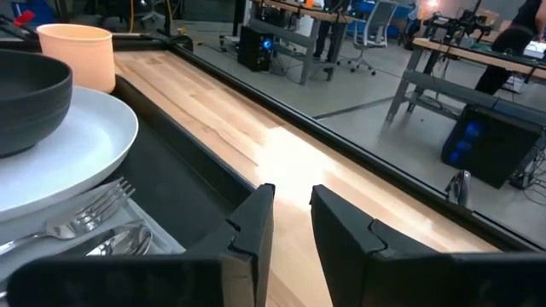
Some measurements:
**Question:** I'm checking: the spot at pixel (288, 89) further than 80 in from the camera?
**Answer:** Yes

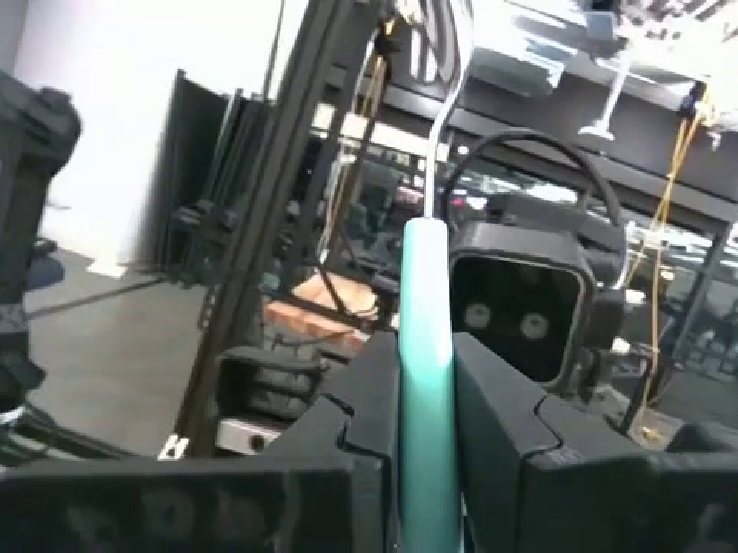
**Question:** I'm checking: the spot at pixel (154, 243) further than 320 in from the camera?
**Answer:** No

